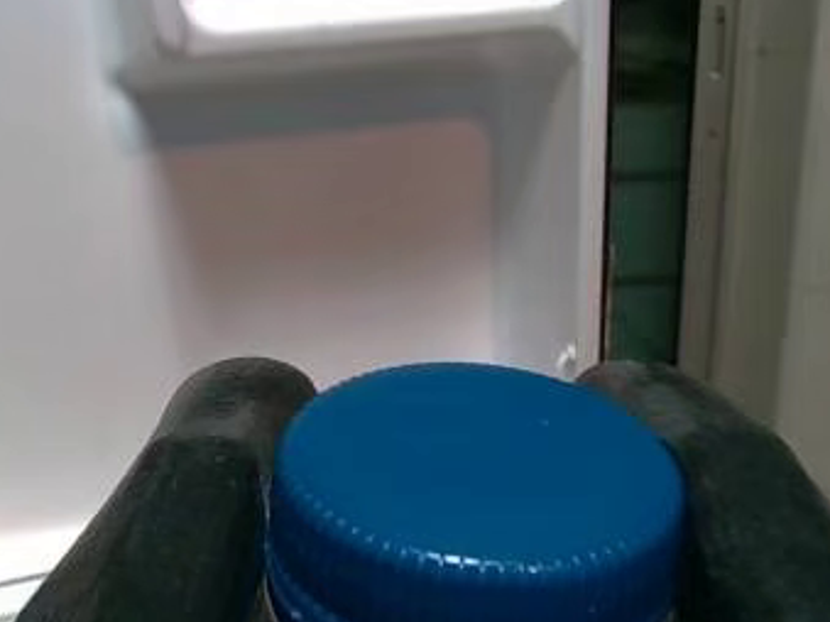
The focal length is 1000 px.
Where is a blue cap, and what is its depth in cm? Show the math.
Pixel: (476, 520)
Endpoints: (271, 517), (674, 567)
Size in the image = sqrt((674 - 271)^2 + (567 - 517)^2) = 406 px
Physical size ≈ 2.7 cm
Depth = focal length * physical size / size in the image = 1000 * 2.7 / 406 = 6.7 cm
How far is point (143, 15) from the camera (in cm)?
36.8
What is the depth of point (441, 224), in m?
0.472
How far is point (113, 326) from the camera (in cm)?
43.1
